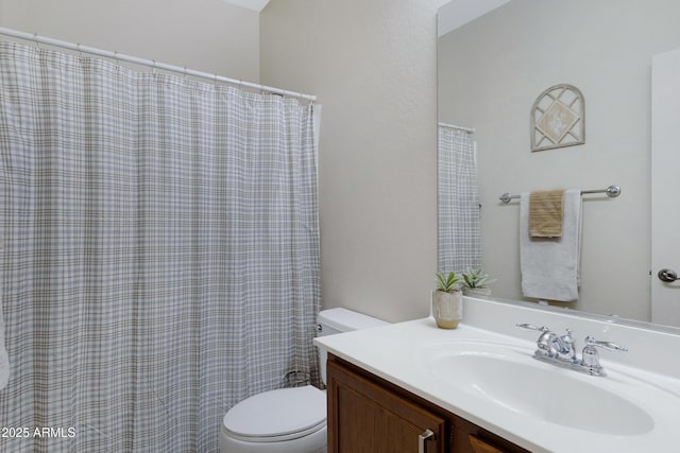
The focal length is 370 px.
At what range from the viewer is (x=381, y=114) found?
1636 millimetres

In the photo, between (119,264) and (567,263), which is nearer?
(567,263)

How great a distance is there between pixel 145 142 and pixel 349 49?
1054 mm

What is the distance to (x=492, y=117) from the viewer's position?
1.26m

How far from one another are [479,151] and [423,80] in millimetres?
379

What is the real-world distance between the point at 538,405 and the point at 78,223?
1.68 metres

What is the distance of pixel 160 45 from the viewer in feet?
7.53

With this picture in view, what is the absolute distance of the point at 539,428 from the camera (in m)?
0.65

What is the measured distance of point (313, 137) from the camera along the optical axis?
2.04 metres

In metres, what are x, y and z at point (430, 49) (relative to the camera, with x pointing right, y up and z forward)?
(0.35, 0.68, 1.41)

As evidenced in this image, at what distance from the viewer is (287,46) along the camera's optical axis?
236cm

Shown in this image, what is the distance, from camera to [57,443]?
1.42m

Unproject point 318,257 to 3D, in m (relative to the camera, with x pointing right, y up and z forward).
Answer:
(-0.12, -0.17, 2.05)

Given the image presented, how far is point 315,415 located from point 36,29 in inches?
95.0

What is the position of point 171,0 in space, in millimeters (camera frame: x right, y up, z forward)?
(-1074, 1444, 2338)

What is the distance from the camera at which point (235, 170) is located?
1777mm

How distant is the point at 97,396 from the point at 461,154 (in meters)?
1.74

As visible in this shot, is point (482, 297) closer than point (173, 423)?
Yes

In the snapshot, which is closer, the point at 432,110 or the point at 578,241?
the point at 578,241

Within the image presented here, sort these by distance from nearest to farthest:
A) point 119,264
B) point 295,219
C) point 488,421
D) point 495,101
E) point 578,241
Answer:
point 488,421, point 578,241, point 495,101, point 119,264, point 295,219

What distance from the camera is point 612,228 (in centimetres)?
98

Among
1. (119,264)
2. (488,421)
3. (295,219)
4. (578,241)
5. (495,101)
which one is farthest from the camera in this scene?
(295,219)

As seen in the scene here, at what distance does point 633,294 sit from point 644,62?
584mm
